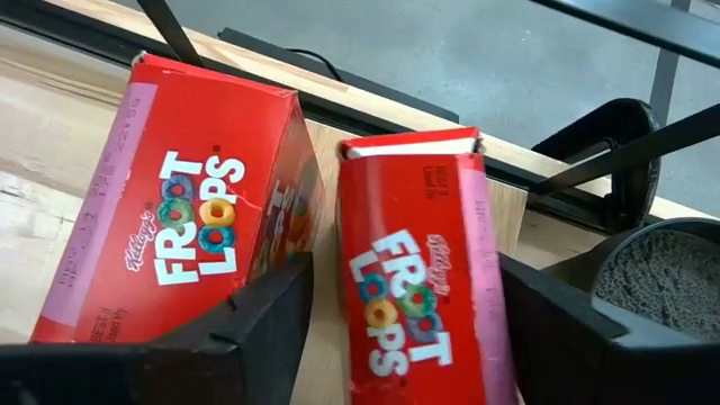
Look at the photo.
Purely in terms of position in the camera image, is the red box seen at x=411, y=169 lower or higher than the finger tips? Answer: higher
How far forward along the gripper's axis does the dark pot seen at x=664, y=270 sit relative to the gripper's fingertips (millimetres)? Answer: 57 millimetres
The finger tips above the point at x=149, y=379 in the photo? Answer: yes
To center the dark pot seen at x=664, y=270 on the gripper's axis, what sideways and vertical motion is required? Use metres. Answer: 0.133 metres to the right, then 0.037 metres down
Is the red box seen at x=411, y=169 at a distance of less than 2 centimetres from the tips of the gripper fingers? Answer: no
